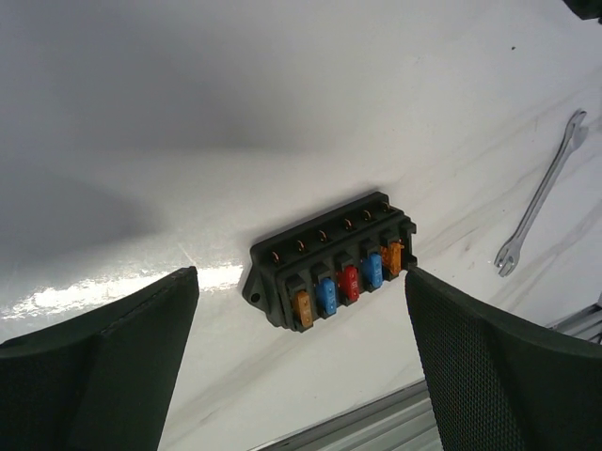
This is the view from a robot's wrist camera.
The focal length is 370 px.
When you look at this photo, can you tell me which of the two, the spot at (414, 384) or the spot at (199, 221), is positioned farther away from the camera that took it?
spot at (414, 384)

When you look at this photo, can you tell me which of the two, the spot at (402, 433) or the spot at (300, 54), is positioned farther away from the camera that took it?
spot at (402, 433)

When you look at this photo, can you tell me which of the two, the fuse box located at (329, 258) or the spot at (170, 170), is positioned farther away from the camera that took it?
fuse box located at (329, 258)

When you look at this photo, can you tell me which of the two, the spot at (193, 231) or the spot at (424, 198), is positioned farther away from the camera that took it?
spot at (424, 198)

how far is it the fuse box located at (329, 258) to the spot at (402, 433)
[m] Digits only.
0.262

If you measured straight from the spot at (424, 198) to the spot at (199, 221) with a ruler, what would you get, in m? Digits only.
0.162

